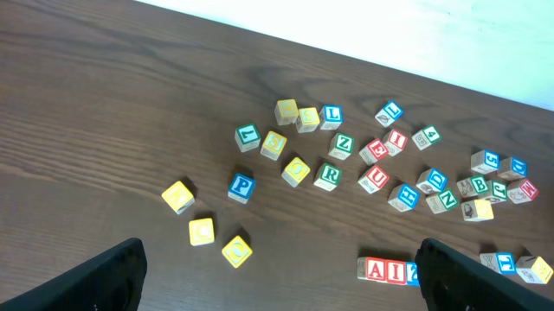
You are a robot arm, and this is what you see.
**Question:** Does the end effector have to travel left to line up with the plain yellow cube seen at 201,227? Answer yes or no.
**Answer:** yes

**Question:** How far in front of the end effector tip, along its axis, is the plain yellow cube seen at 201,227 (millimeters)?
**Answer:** 215 millimeters

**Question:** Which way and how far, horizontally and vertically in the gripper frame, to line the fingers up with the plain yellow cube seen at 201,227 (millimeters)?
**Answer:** 101 millimeters to the left, 172 millimeters down

